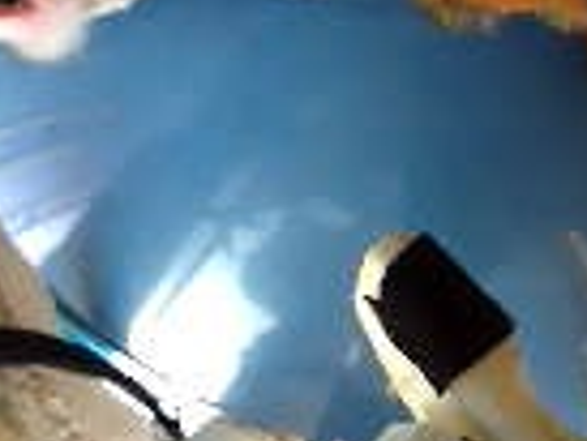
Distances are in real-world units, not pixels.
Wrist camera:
What is the distance between point <499, 289> and point <177, 32>, measured point to point? -> about 126 mm
Point <499, 289> is how far from the camera? -> about 83 mm
Compute the norm of the vector from point <524, 139> to point <6, 199>. -> about 322 mm
what depth is point <524, 139> at -> about 68 mm
Point <14, 169> or point <430, 139>, which one's closer? -> point <430, 139>
Camera-wise, point <203, 62> or point <6, 199>, which is closer? -> point <203, 62>
Point <430, 139> and point <203, 62>: distance? -> about 71 mm
